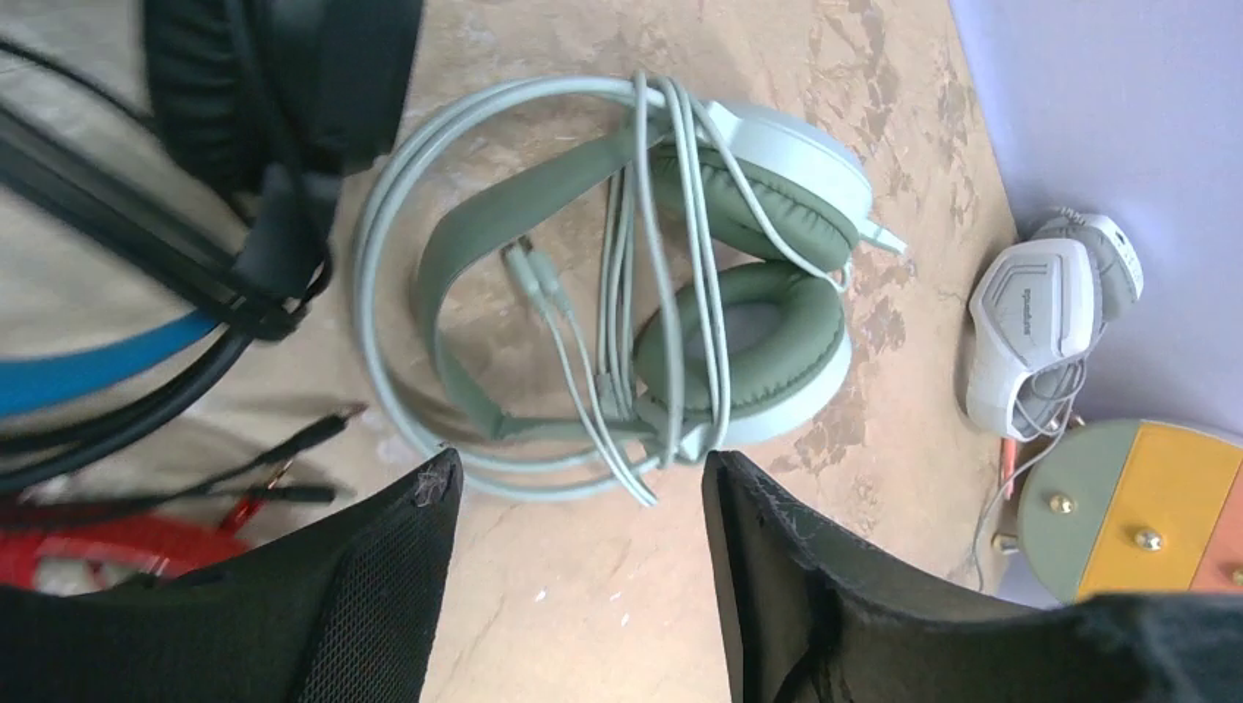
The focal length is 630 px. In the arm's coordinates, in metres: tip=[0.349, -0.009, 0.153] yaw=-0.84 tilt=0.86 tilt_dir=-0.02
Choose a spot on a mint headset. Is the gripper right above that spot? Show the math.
Mint headset: at (736, 359)
Where the gripper would land: (390, 350)
Offset right in the picture ≈ 0.119 m
Offset up in the picture ≈ -0.006 m
Picture right, in the arm's axes = (cos(yaw), sin(yaw)) = (cos(-0.84), sin(-0.84)) = (0.667, -0.745)
Picture up, in the arm's axes = (-sin(yaw), cos(yaw)) = (0.745, 0.667)
Move = offset right × picture right + offset up × picture up = 0.119 × (0.667, -0.745) + (-0.006) × (0.745, 0.667) = (0.075, -0.093) m
Goal = tip + move = (0.349, -0.009) + (0.075, -0.093) = (0.424, -0.102) m
Length of the move = √(0.075² + (-0.093)²) = 0.119 m
Lined up (within 0.02 m)? 0.119 ≥ 0.02, so no
